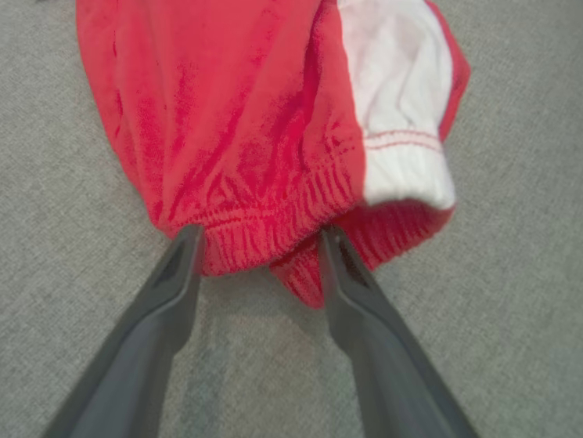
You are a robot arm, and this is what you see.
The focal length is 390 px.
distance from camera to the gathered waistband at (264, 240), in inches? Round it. About 4 in.
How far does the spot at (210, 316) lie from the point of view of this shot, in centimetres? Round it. Roughly 13 cm.
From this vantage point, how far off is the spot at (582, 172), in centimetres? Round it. Estimated at 18 cm.
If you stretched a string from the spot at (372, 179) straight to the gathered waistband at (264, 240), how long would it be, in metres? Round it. Roughly 0.03 m in a straight line.
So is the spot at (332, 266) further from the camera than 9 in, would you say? No
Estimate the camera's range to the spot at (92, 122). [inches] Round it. Around 6 in.
